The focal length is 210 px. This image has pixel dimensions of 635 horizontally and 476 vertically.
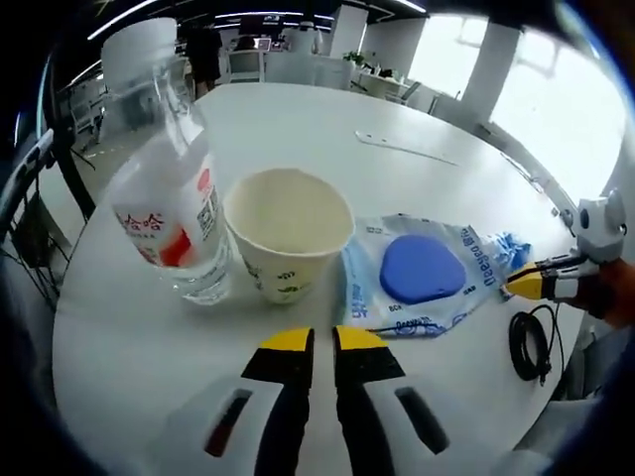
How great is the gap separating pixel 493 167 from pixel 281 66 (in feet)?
3.430

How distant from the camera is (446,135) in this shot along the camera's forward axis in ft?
2.198

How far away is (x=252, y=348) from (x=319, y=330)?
0.053 meters

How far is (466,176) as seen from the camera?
0.421 m

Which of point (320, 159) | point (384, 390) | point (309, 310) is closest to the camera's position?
point (384, 390)

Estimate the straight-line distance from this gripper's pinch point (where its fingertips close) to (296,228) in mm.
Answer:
64

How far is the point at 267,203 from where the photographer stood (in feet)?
0.435

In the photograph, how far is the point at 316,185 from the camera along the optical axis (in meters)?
0.131

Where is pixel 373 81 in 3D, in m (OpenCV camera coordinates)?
(0.917, -2.871, 3.025)

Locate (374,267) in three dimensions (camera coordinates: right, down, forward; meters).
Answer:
(0.045, 0.027, 0.182)

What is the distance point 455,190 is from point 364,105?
0.485 metres

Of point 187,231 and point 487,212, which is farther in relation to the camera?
point 487,212

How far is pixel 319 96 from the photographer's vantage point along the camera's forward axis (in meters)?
0.612

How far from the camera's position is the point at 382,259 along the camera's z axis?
188mm

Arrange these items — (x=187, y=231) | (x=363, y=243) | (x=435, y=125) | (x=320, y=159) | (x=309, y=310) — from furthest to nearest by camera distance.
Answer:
(x=435, y=125) → (x=320, y=159) → (x=363, y=243) → (x=309, y=310) → (x=187, y=231)

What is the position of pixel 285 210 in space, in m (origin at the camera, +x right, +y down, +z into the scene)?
(-0.026, -0.018, 0.141)

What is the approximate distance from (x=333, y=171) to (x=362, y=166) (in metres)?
0.057

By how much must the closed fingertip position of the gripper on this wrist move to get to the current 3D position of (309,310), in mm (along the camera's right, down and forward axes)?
(-9, 8, 32)

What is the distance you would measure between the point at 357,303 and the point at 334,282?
1.31 inches

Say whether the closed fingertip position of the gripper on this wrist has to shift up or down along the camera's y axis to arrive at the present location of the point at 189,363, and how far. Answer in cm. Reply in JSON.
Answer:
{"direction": "down", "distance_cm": 4.2}

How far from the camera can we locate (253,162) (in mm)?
273

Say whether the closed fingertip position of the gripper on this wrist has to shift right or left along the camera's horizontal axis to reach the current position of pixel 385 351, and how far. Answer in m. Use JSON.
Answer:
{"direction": "right", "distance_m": 0.031}

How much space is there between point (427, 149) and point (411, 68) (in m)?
4.481

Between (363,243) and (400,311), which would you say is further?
(363,243)

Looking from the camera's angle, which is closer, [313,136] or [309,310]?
[309,310]

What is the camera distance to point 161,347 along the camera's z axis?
0.107m

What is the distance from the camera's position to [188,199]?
73 mm
